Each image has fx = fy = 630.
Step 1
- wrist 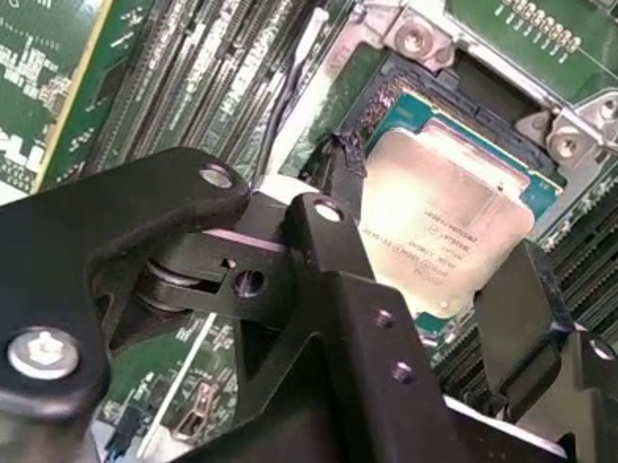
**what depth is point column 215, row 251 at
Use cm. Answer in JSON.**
{"answer_cm": 11.0}

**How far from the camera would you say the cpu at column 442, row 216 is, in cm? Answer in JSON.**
{"answer_cm": 14.9}

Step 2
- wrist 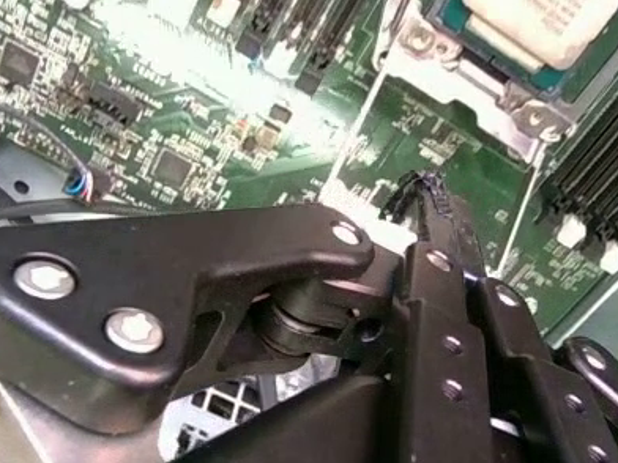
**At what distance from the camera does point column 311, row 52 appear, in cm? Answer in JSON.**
{"answer_cm": 19.5}

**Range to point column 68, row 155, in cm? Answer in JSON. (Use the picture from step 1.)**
{"answer_cm": 15.2}

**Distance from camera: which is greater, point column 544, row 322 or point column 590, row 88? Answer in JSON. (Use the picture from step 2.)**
{"answer": "point column 544, row 322"}

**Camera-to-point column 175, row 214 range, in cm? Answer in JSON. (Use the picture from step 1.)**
{"answer_cm": 9.9}

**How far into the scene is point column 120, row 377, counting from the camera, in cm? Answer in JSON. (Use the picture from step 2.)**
{"answer_cm": 6.9}

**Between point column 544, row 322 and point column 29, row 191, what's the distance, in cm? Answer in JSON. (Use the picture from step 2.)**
{"answer_cm": 21.4}

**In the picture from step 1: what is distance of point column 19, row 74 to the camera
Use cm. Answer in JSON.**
{"answer_cm": 16.8}

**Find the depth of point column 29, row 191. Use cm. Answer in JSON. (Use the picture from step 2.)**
{"answer_cm": 26.0}

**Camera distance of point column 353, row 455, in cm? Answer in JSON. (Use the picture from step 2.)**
{"answer_cm": 7.5}

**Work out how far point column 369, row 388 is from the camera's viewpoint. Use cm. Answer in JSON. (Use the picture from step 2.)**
{"answer_cm": 8.9}

